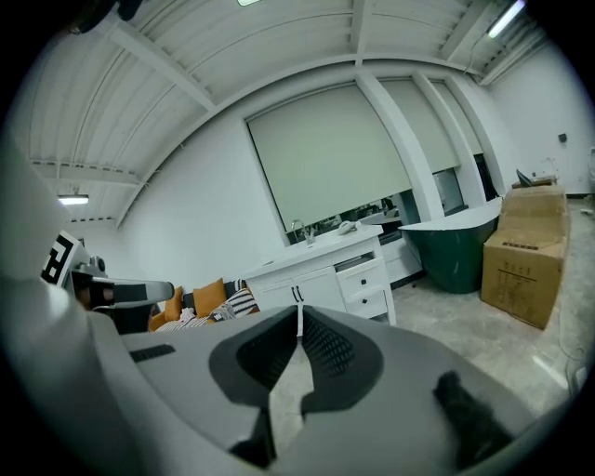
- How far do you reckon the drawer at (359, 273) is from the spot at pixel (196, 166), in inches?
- 89.6 in
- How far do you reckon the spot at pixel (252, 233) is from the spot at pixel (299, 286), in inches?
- 33.2 in
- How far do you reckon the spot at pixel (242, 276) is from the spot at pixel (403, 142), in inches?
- 81.5 in
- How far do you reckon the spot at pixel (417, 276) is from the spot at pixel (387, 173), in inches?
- 47.4 in
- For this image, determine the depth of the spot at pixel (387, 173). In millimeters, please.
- 1369 mm
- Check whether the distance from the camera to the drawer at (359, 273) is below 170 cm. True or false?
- true
